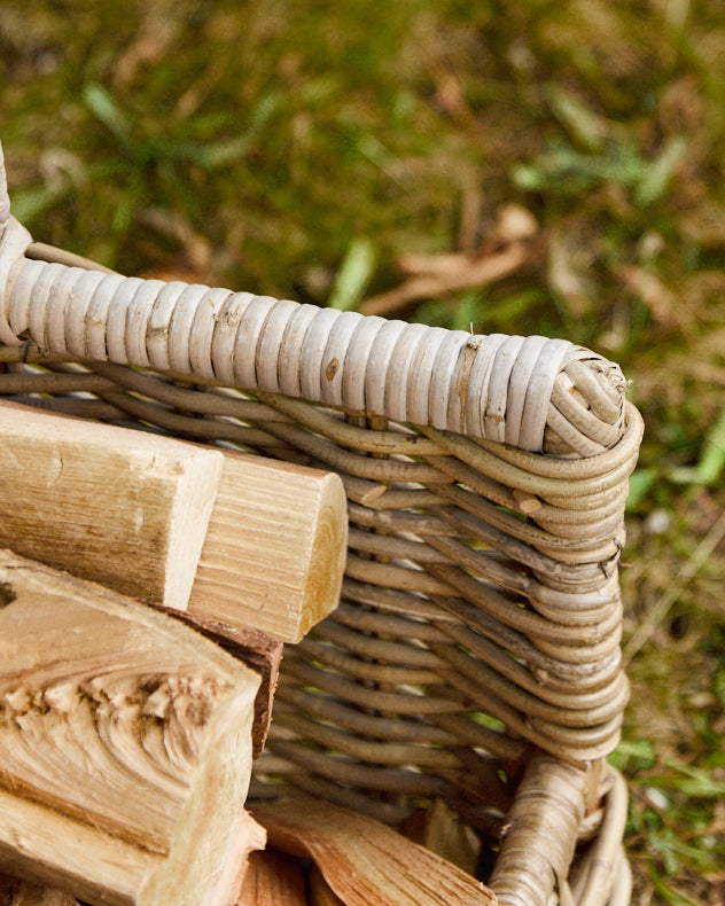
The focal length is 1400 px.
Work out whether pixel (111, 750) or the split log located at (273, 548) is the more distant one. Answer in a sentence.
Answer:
Comparing the split log located at (273, 548) and pixel (111, 750), the more distant object is the split log located at (273, 548).
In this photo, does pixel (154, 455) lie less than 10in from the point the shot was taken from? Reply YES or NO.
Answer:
NO
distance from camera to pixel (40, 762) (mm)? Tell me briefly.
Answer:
From the viewpoint of this photo, pixel (40, 762) is 539mm away.
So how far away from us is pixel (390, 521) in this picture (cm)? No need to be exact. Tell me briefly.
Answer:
Measured from the camera, pixel (390, 521) is 67cm away.
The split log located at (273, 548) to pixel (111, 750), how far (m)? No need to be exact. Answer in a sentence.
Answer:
The 3D distance between the split log located at (273, 548) and pixel (111, 750) comes to 0.13m.
